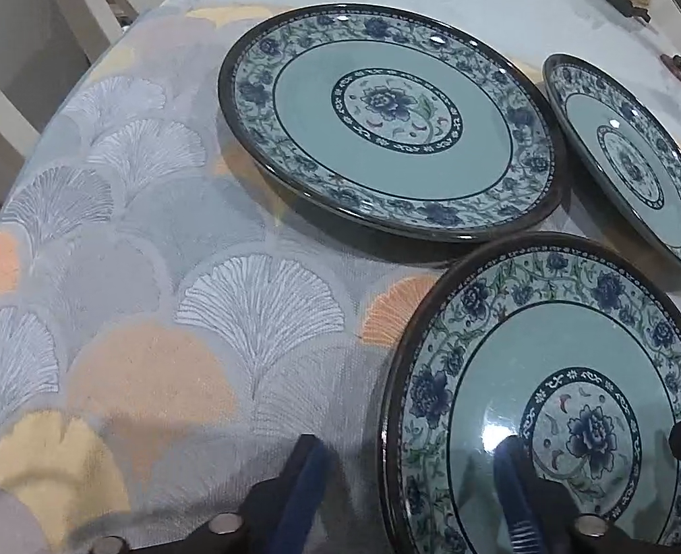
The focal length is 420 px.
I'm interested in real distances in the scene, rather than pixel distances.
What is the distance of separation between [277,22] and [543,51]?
242 millimetres

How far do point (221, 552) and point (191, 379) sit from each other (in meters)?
0.07

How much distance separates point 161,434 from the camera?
11.5cm

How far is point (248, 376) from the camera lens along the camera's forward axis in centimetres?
12.9

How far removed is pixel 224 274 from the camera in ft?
0.47

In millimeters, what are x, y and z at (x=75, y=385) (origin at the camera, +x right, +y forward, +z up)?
(-92, 116, -32)

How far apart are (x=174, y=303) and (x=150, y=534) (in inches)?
3.02

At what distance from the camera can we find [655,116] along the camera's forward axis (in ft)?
1.03

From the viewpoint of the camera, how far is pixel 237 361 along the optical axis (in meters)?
0.13

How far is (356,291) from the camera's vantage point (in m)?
0.15

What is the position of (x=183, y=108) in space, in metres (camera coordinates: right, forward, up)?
(-0.077, 0.179, 0.082)

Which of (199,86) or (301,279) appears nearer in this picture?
(301,279)

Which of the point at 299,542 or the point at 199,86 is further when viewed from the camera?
the point at 199,86

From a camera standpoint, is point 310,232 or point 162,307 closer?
point 162,307

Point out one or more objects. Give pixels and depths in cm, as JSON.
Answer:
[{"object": "large plate", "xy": [391, 117], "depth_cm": 19.5}, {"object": "smaller plate", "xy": [634, 157], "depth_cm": 22.6}]

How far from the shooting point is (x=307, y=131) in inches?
7.09

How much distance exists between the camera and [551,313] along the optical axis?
0.15m

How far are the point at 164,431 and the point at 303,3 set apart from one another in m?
0.29
